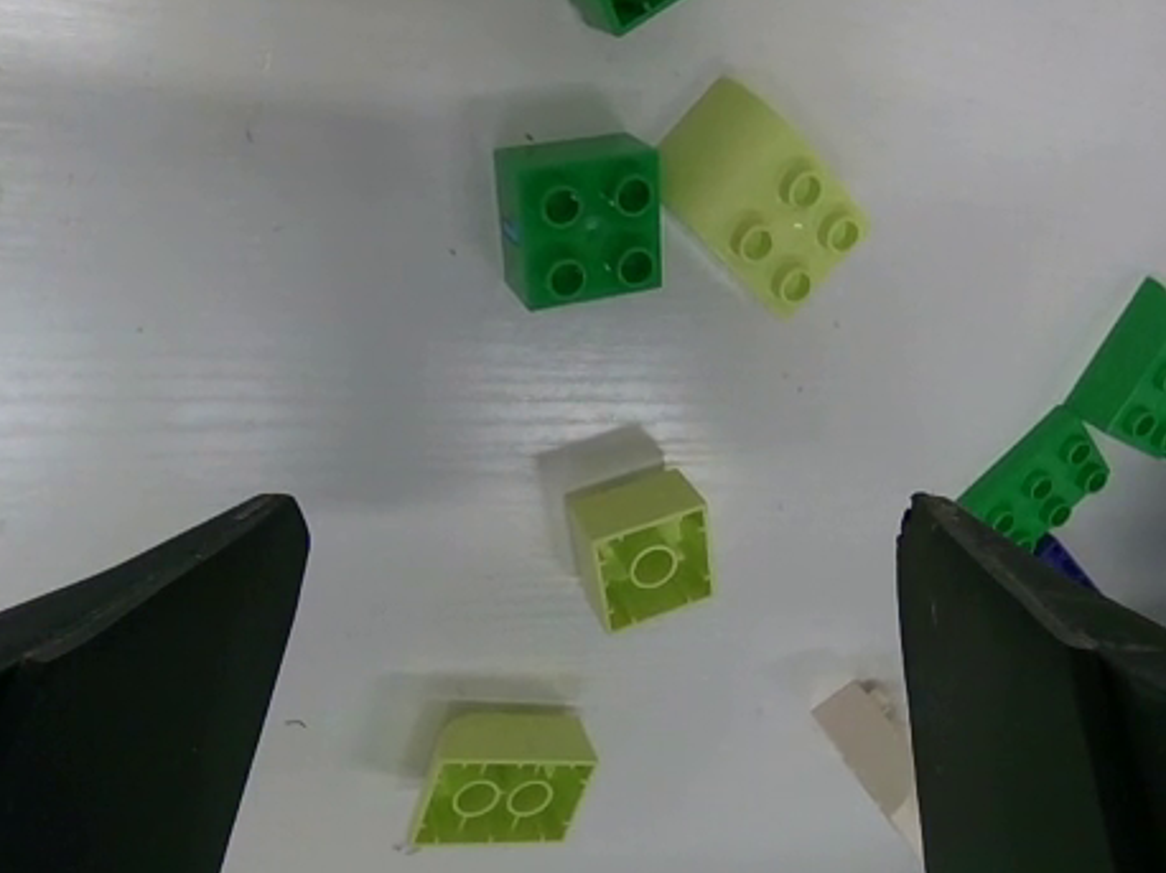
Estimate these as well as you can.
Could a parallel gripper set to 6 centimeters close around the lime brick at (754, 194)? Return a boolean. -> true
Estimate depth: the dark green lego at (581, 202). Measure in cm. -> 20.4 centimeters
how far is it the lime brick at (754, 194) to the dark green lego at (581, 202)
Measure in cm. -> 4.3 centimeters
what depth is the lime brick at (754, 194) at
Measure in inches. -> 8.8 inches
